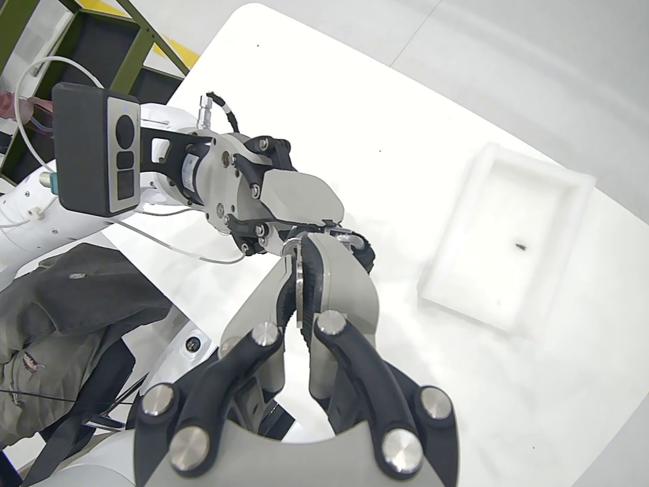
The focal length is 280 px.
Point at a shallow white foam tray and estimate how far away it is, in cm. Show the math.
Location: (507, 249)
Edge pixels: (473, 320), (536, 159)
Size in pixels = sqrt((536 - 473)^2 + (320 - 159)^2) = 173 px
Physical size: about 26.0 cm
Distance from the camera = focal length * physical size / size in pixels = 280 * 26.0 / 173 = 42.1 cm
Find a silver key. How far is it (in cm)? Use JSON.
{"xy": [298, 286], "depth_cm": 11.1}
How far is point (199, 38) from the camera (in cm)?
133.0
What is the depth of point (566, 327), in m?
0.401
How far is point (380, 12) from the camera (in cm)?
114.5
